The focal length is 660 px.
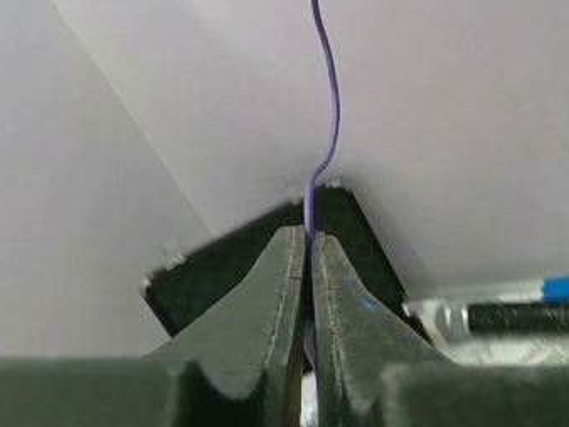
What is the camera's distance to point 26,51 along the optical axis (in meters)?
0.83

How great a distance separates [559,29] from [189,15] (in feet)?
1.37

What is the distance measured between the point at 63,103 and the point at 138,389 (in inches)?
35.23

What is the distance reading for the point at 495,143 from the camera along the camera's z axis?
0.76 m

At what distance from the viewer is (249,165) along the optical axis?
937mm

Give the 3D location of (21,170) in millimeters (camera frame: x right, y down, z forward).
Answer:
(-315, -52, 803)

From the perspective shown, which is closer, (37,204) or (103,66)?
(37,204)

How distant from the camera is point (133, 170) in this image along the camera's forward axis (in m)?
0.97

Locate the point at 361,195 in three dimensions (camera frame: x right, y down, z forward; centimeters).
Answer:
(10.5, -2.5, 89.3)

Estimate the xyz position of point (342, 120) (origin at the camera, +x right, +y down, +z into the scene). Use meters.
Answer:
(0.072, -0.116, 0.808)

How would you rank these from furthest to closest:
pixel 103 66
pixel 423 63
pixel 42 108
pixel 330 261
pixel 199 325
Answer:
pixel 103 66 > pixel 42 108 > pixel 423 63 > pixel 330 261 > pixel 199 325

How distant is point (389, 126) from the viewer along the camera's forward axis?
788 millimetres

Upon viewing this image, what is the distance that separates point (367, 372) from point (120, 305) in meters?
0.88

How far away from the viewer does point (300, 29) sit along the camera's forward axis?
730 mm

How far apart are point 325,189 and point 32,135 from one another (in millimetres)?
368

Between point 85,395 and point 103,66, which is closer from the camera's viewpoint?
point 85,395

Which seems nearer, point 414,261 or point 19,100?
point 19,100

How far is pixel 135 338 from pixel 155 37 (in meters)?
0.41

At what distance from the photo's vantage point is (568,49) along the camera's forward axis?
637 mm

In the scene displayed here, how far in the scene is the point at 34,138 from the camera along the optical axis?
2.704 ft

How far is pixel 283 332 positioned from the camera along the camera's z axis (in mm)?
89

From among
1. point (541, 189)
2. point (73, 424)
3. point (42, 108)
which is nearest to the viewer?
point (73, 424)

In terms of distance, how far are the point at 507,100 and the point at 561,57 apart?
7.8 centimetres
